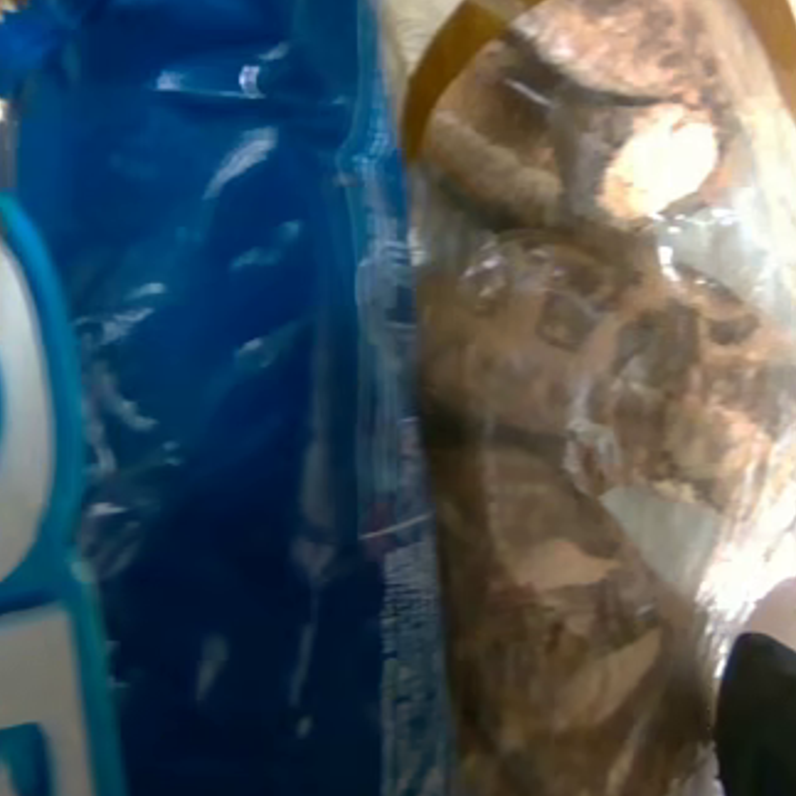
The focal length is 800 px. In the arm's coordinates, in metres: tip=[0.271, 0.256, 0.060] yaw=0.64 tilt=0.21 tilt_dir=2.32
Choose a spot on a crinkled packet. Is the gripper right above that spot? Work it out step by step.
Crinkled packet: at (622, 296)
Where the gripper would land: (320, 555)
Offset right in the image ~ 0.035 m
Offset up in the image ~ 0.045 m
Image right, in the arm's axes = (cos(yaw), sin(yaw)) = (cos(0.64), sin(0.64)) = (0.802, 0.597)
Image up, in the arm's axes = (-sin(yaw), cos(yaw)) = (-0.597, 0.802)
Move = offset right * image right + offset up * image up = 0.035 * (0.802, 0.597) + 0.045 * (-0.597, 0.802) = (0.001, 0.057) m
Goal = tip + move = (0.271, 0.256) + (0.001, 0.057) = (0.272, 0.313) m
Distance to move = sqrt(0.001**2 + 0.057**2) = 0.057 m
Lined up (within 0.02 m)? 0.057 >= 0.02, so no
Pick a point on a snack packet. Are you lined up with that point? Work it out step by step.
Snack packet: at (183, 654)
Where the gripper would land: (320, 555)
Offset right in the image ~ -0.008 m
Offset up in the image ~ 0.025 m (measured parallel to the ground, though from here the point appears below the landing spot)
Image right, in the arm's axes = (cos(yaw), sin(yaw)) = (cos(0.64), sin(0.64)) = (0.802, 0.597)
Image up, in the arm's axes = (-sin(yaw), cos(yaw)) = (-0.597, 0.802)
Move = offset right * image right + offset up * image up = -0.008 * (0.802, 0.597) + 0.025 * (-0.597, 0.802) = (-0.021, 0.015) m
Goal = tip + move = (0.271, 0.256) + (-0.021, 0.015) = (0.250, 0.271) m
Distance to move = sqrt((-0.021)**2 + 0.015**2) = 0.026 m
Lined up (within 0.02 m)? 0.026 >= 0.02, so no
